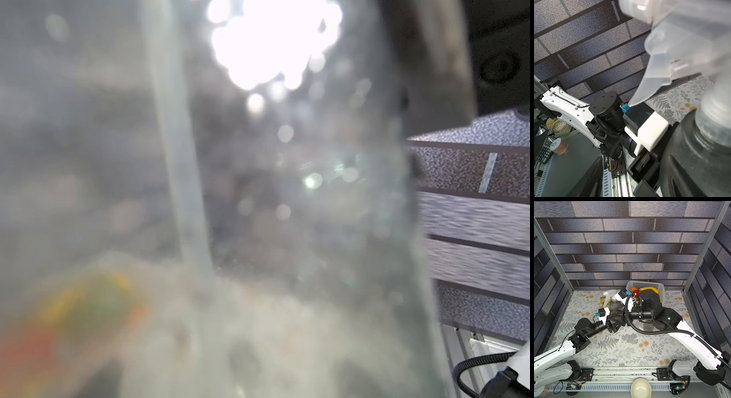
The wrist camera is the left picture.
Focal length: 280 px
**I'd like the distance from the camera to the point at 499,304. (in millimetres)**
624

**How far back from the lens is the point at 485,316 in millimetres?**
635

**Tell me the distance from the camera to the point at 444,312. (in millimetres)**
661

**what is distance between the point at 462,243 and the point at 485,316
(in millimetres)**
152

**What's the as-the-crow-flies distance from the point at 444,312 to the point at 488,237 in millimetres?**
174

**Estimate the camera's range to the point at 508,203. (in millimetres)**
588

**Say the depth of the point at 462,235. (in millimetres)**
622

